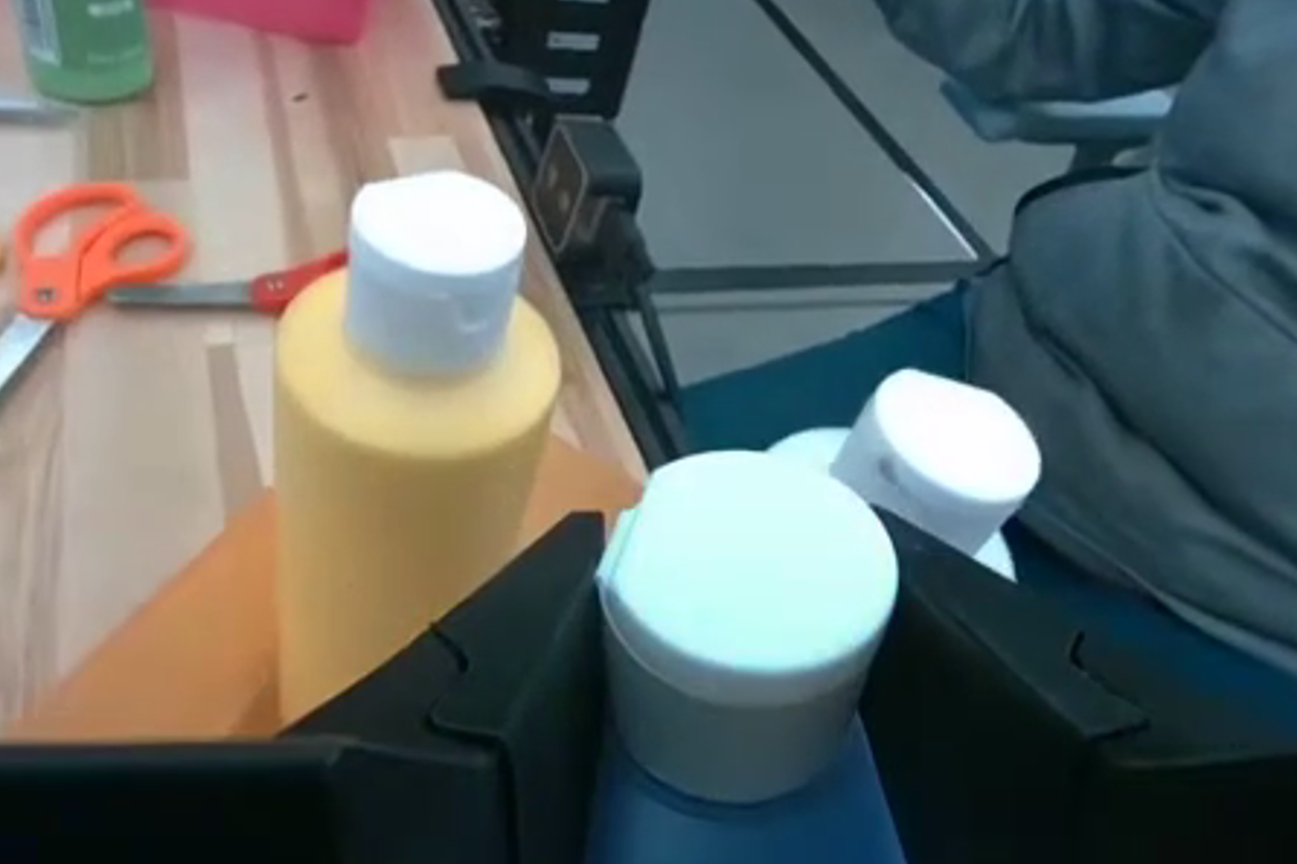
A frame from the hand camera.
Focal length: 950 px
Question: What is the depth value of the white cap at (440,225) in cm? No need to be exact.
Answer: 14 centimetres

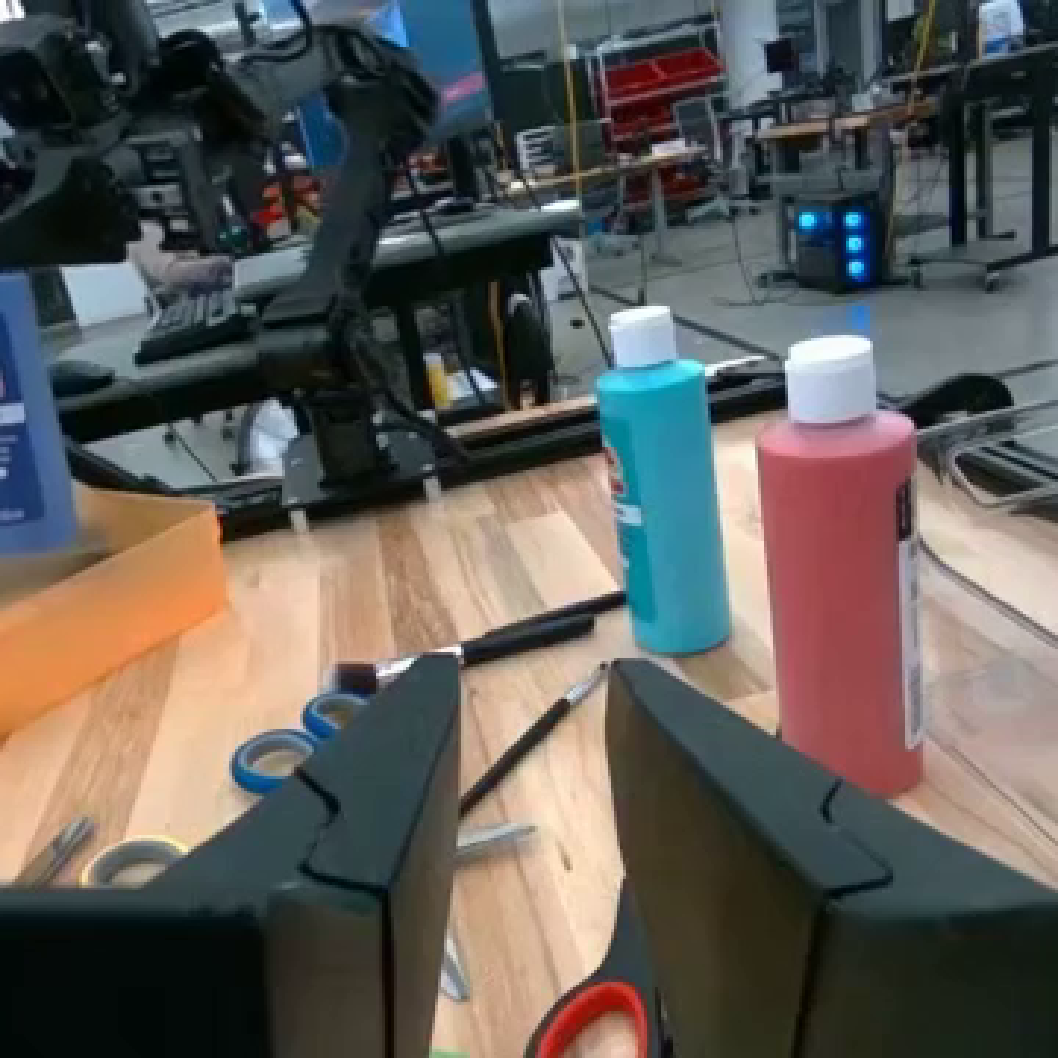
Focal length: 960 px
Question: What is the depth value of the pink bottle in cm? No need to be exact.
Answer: 30 centimetres

